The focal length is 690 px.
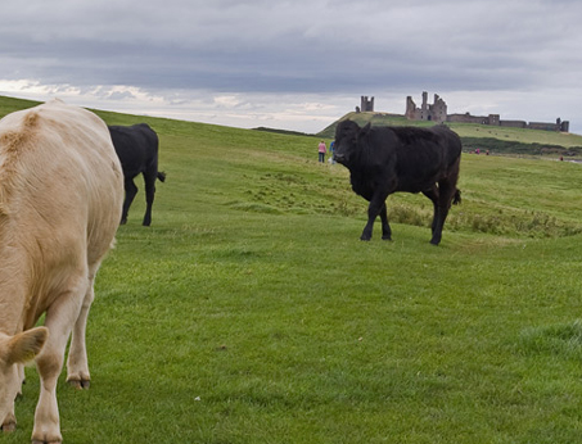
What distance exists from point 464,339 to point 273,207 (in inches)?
766

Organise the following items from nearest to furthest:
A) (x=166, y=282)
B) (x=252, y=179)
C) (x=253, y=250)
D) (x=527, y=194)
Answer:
1. (x=166, y=282)
2. (x=253, y=250)
3. (x=252, y=179)
4. (x=527, y=194)

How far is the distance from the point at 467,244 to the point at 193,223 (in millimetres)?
7810

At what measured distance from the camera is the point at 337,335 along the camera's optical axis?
356 inches

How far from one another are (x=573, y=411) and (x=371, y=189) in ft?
37.7

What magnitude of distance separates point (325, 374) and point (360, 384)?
428 mm

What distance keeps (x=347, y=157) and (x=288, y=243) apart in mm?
2649

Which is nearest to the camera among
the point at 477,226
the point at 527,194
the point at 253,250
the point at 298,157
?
the point at 253,250

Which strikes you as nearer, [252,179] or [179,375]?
[179,375]

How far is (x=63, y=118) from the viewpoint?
23.5ft

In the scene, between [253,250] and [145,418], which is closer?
[145,418]

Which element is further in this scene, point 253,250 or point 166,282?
point 253,250

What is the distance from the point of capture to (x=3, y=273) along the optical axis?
194 inches

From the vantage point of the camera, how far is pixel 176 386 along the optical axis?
23.2ft

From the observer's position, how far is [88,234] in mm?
6639

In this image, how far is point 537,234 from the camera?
2634 cm

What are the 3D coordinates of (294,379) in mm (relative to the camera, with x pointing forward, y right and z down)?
(7316, 40, 1665)

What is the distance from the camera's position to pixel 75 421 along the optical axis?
19.9 ft

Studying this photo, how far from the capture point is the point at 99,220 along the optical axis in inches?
270

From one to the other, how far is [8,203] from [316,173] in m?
39.9

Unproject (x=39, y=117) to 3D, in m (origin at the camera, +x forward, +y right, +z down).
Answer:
(6.54, -2.39, -1.00)

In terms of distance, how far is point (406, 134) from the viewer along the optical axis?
1821cm

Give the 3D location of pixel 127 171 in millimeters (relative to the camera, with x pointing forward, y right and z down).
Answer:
(19135, -4526, -1408)
